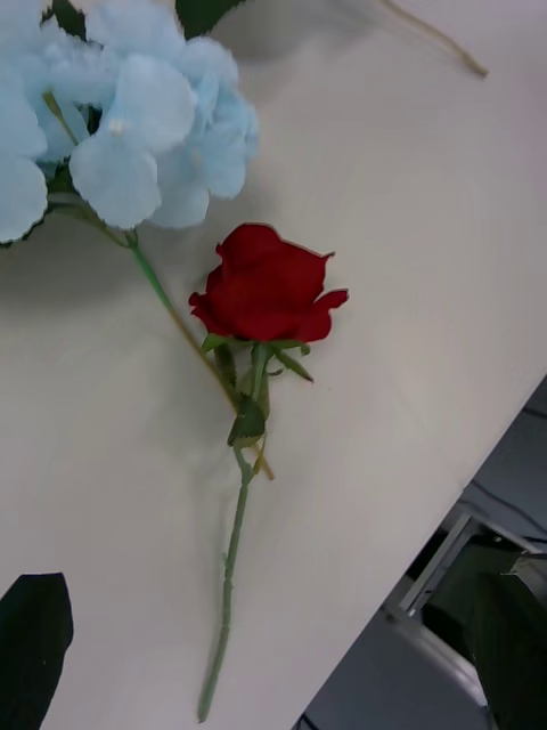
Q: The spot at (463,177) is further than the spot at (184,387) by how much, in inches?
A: 4.2 inches
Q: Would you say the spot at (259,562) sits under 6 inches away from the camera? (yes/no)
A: no
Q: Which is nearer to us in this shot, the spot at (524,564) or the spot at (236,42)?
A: the spot at (236,42)
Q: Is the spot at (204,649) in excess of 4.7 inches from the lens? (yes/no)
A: yes
